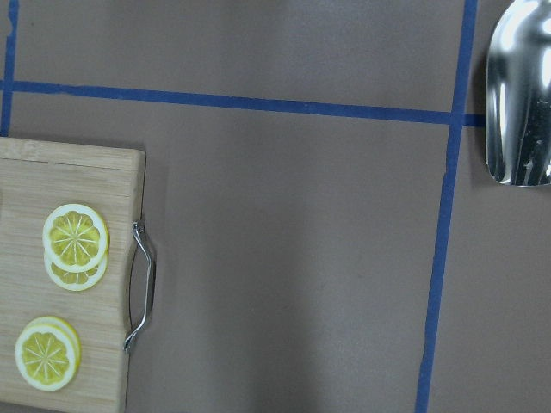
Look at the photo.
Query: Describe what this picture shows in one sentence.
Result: A wooden board with a metal handle and yellow lemon slices on it lies on a grey surface marked with blue lines, with a shiny metal scoop-like object at the upper right.
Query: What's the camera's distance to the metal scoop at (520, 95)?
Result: 0.294 m
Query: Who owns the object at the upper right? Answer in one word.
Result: Unknown
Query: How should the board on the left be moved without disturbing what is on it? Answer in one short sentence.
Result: Keep it level and move it slowly so the slices don't slide off.
